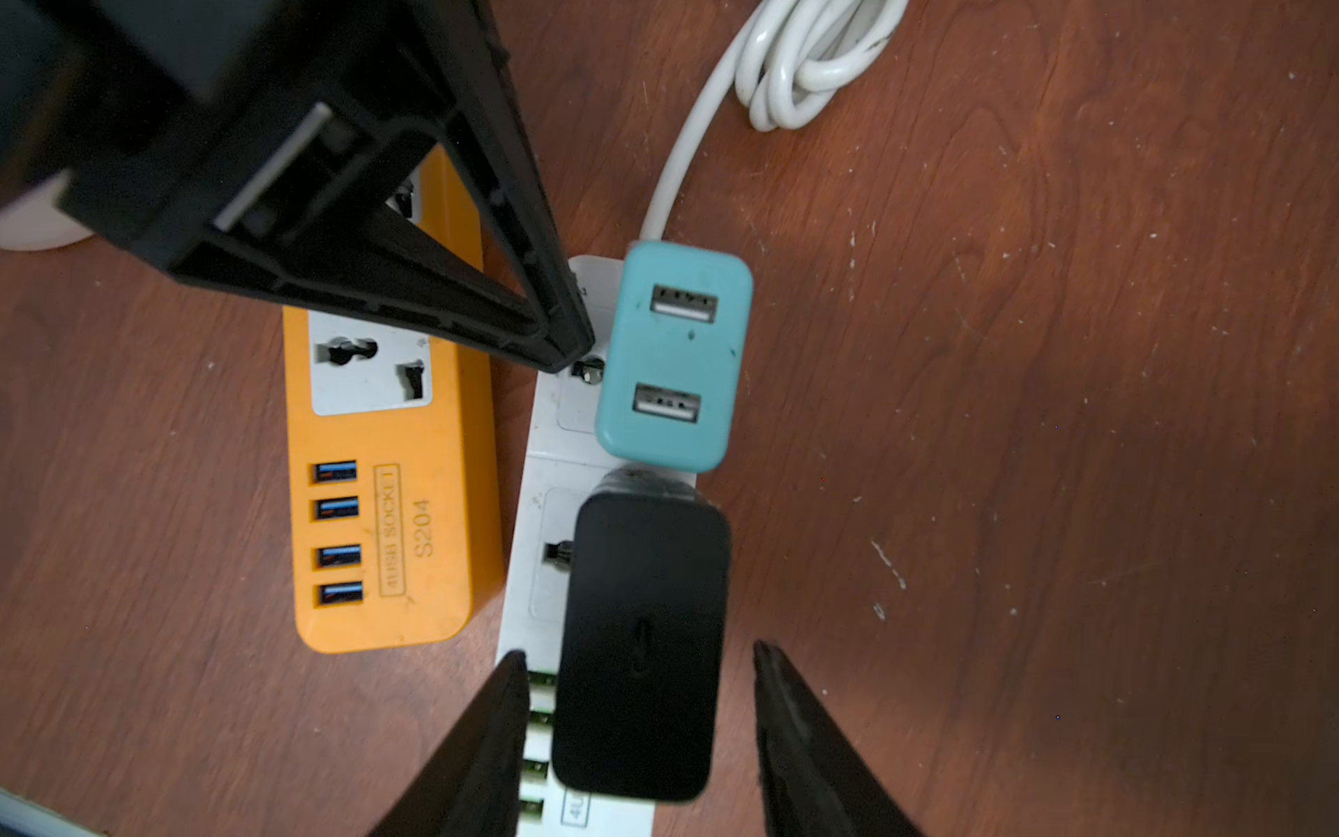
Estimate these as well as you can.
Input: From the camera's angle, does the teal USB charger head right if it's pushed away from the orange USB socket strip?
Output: Yes
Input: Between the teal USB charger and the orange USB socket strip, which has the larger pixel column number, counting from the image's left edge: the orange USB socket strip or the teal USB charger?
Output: The teal USB charger
